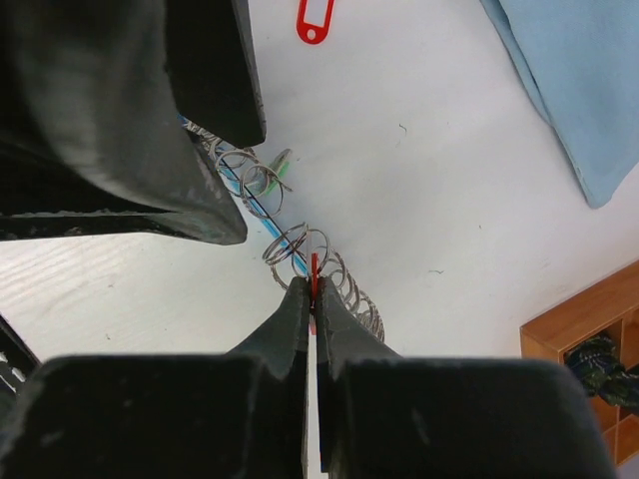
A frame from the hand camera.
Query: In gripper-forward terms, how far away is the thin red key tag located at (x=314, y=15) from the tips? Reply in plain English.
Result: Ignoring sideways offset, the thin red key tag located at (x=314, y=15) is ahead of the fingertips along the tool axis by 19.2 cm.
Query: Is the thin red key tag located at (x=314, y=15) on the gripper's line, within 4 cm?
Result: Yes.
